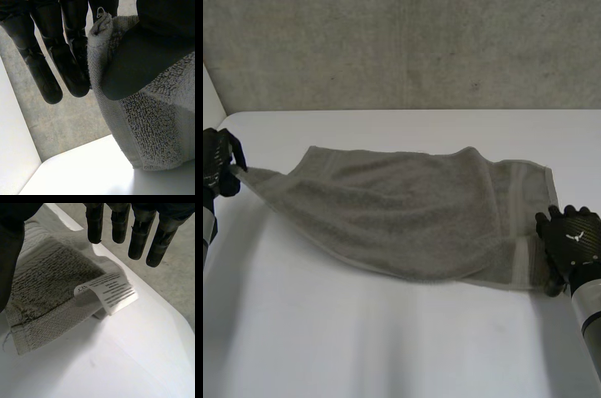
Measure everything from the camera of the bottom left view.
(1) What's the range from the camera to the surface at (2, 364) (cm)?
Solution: 10.9 cm
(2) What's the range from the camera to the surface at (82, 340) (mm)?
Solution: 172 mm
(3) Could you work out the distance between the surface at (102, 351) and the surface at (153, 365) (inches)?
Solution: 3.8 in
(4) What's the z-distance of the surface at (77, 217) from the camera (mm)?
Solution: 687 mm
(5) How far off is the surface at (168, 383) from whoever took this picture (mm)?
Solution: 226 mm
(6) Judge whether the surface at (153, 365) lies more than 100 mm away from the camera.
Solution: Yes
